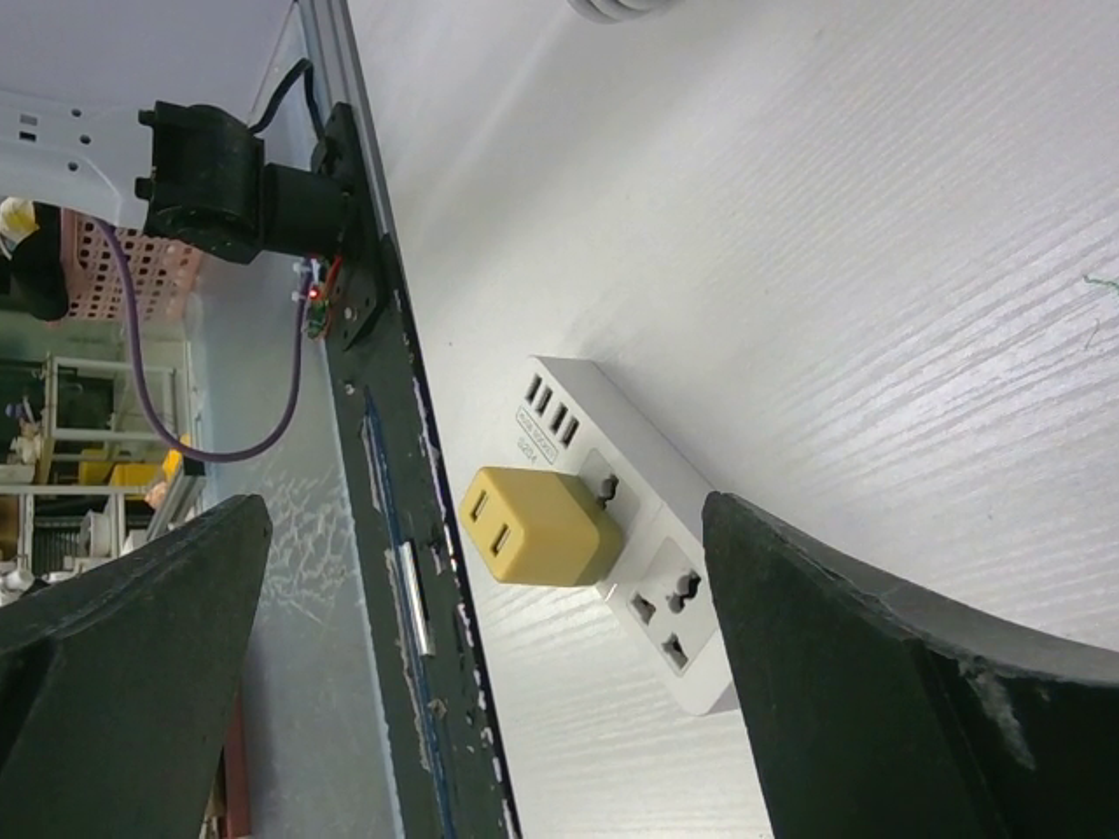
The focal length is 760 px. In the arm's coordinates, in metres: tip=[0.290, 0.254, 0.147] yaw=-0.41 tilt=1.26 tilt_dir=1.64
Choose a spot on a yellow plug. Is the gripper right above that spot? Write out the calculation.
Yellow plug: pixel (541, 528)
Going straight down, the gripper lands at: (861, 508)
Gap right in the picture ~ -0.075 m
Gap up in the picture ~ -0.006 m
Picture right, in the arm's axes = (cos(yaw), sin(yaw)) = (cos(-0.41), sin(-0.41)) = (0.917, -0.399)
Picture up, in the arm's axes = (-sin(yaw), cos(yaw)) = (0.399, 0.917)
Move = gap right * picture right + gap up * picture up = -0.075 * (0.917, -0.399) + (-0.006) * (0.399, 0.917) = (-0.071, 0.024) m
Target = tip + move = (0.290, 0.254) + (-0.071, 0.024) = (0.219, 0.278) m
Distance to move = sqrt((-0.071)**2 + 0.024**2) = 0.075 m
Lined up (within 0.02 m)? 0.075 >= 0.02, so no
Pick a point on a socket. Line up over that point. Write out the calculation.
Socket: pixel (583, 436)
Going straight down, the gripper lands at: (861, 508)
Gap right in the picture ~ -0.095 m
Gap up in the picture ~ 0.028 m
Picture right, in the arm's axes = (cos(yaw), sin(yaw)) = (cos(-0.41), sin(-0.41)) = (0.917, -0.399)
Picture up, in the arm's axes = (-sin(yaw), cos(yaw)) = (0.399, 0.917)
Move = gap right * picture right + gap up * picture up = -0.095 * (0.917, -0.399) + 0.028 * (0.399, 0.917) = (-0.076, 0.064) m
Target = tip + move = (0.290, 0.254) + (-0.076, 0.064) = (0.214, 0.318) m
Distance to move = sqrt((-0.076)**2 + 0.064**2) = 0.099 m
Already lined up (within 0.02 m)? 0.099 >= 0.02, so no
